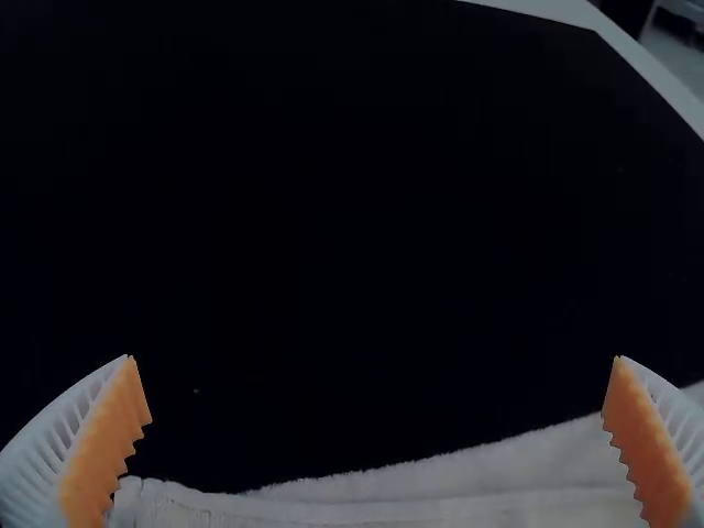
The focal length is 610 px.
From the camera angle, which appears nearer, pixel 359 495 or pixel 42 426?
pixel 42 426

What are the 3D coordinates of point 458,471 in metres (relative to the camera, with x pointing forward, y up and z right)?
(0.274, -0.093, 0.035)

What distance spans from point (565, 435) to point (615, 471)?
0.037 meters

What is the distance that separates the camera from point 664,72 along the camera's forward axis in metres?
0.880

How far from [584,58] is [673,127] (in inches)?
6.24

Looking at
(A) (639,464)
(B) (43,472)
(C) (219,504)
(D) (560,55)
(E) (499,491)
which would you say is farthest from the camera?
(D) (560,55)

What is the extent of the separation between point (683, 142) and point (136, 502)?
71.1 cm

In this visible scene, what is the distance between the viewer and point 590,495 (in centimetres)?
27.7

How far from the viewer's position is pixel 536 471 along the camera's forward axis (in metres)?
0.286

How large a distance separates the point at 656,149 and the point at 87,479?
0.663m

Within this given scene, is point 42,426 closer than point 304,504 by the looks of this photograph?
Yes

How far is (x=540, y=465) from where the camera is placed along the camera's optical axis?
0.289 m

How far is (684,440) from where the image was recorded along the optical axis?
9.7 centimetres

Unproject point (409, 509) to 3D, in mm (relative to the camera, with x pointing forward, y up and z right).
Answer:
(247, -102, 11)

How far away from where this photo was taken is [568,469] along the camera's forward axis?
290 mm

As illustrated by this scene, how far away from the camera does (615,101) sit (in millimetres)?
670

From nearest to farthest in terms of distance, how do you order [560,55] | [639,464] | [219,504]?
[639,464] → [219,504] → [560,55]

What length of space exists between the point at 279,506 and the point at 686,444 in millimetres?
176

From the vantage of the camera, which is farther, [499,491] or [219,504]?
[499,491]

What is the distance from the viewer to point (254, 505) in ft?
0.727

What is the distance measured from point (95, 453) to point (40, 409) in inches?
7.28

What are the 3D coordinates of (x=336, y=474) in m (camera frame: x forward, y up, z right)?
(0.256, -0.089, -0.021)

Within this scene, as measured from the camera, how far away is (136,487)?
7.93 inches
